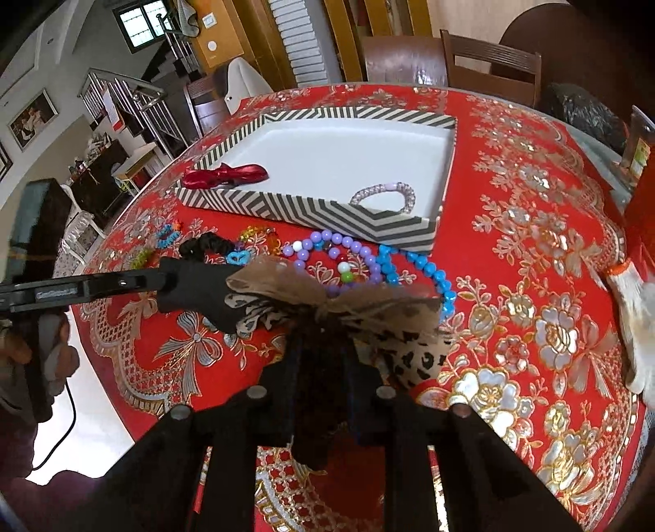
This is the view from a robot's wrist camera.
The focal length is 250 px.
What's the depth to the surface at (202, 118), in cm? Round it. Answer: Around 99 centimetres
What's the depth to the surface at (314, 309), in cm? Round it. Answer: Around 13 centimetres
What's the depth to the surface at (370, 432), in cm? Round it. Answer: Around 6 centimetres
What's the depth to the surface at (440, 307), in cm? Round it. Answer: Around 11 centimetres
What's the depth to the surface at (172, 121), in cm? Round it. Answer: Around 166 centimetres
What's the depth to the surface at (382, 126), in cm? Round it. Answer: Around 30 centimetres
